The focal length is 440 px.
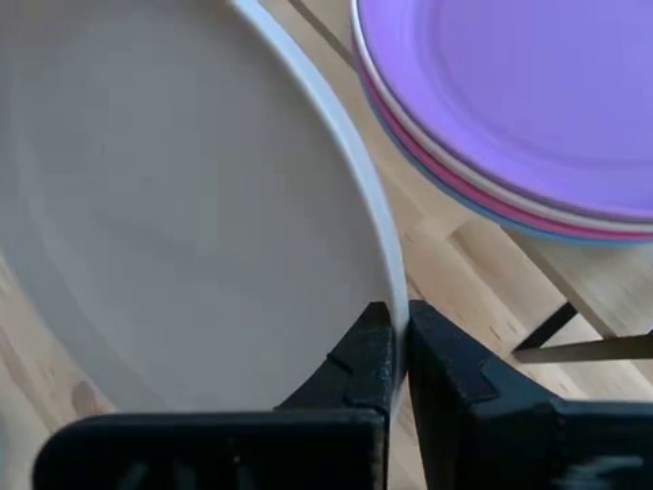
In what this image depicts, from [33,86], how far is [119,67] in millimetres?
38

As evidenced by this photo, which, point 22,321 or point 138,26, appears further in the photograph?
point 22,321

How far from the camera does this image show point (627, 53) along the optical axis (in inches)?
6.99

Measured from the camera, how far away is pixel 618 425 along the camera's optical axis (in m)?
0.034

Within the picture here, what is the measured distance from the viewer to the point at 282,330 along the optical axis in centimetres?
14.2

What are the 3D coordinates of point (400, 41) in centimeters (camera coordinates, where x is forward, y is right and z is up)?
(17.3, 3.0, 8.1)

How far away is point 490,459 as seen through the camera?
2.06 inches

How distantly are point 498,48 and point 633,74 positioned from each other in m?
0.056

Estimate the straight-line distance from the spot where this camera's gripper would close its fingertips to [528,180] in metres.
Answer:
0.074

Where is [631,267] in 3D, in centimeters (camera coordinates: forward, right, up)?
(18.7, 13.6, -1.0)

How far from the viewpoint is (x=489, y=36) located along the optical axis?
0.187 m

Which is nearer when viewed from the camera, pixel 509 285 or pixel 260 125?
pixel 260 125

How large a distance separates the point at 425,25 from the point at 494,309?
0.729 ft

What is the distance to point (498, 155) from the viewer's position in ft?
0.503

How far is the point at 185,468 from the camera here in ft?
0.121

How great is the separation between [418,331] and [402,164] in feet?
0.976

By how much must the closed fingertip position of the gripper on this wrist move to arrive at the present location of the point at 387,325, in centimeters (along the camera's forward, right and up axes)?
(-2.0, -0.6, 0.2)

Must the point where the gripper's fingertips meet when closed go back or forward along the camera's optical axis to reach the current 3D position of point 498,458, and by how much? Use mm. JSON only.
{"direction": "back", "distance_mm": 58}

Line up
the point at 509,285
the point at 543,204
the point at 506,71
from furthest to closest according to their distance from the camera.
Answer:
the point at 509,285
the point at 506,71
the point at 543,204

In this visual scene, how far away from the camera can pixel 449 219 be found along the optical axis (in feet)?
1.153

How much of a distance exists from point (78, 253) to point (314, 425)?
0.561 feet

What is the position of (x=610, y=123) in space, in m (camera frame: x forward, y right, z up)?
(0.167, 0.113, 0.048)

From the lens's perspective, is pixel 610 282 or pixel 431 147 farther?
pixel 610 282

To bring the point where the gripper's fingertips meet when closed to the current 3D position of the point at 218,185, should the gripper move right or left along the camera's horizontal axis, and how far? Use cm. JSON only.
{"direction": "left", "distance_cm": 5.0}

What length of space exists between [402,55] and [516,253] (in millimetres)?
224

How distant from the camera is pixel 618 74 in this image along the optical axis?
17.5cm

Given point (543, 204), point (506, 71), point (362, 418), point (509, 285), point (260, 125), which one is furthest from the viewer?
point (509, 285)
